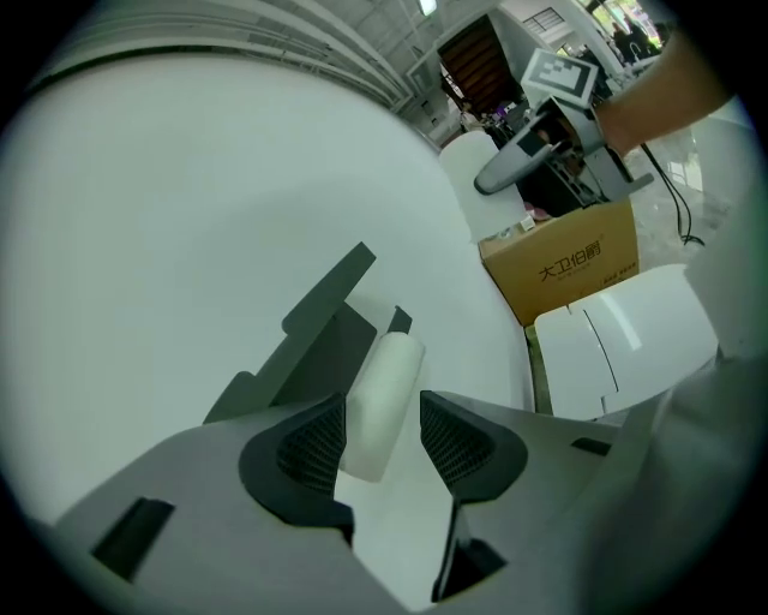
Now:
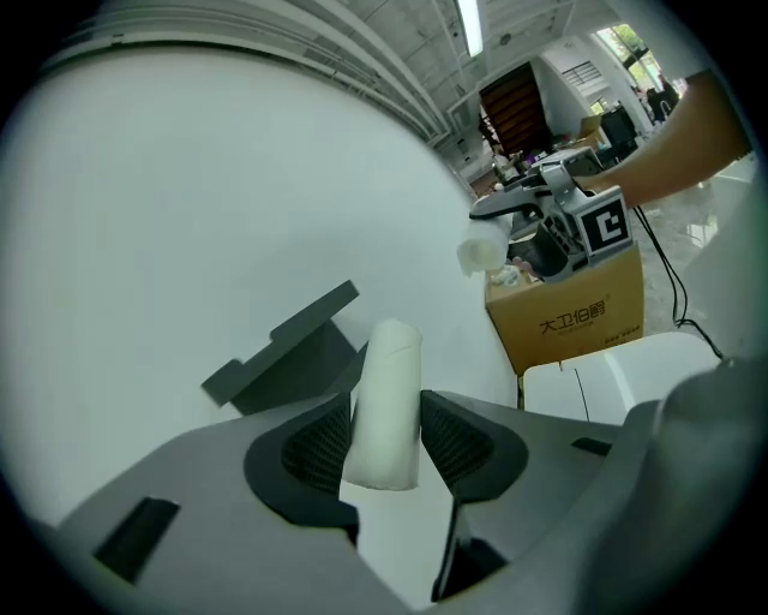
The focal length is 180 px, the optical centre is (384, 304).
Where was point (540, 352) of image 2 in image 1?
[542, 299]
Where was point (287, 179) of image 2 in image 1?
[255, 156]
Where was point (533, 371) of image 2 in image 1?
[543, 318]
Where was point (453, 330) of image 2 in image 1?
[460, 290]
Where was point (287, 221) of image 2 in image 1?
[265, 199]
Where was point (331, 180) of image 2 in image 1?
[304, 152]
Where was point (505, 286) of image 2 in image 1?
[499, 239]
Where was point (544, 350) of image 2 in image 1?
[545, 297]
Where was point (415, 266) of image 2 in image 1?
[411, 229]
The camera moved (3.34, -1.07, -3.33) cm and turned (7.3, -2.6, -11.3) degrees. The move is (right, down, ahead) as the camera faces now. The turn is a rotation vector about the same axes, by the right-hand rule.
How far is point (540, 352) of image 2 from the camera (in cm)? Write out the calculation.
Same point in image 1: (542, 299)
Lens distortion: too large to triangulate
Depth by eye ~ 80.3 cm
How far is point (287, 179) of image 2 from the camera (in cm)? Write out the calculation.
Same point in image 1: (255, 156)
Lens distortion: too large to triangulate
Depth by eye ~ 28.9 cm
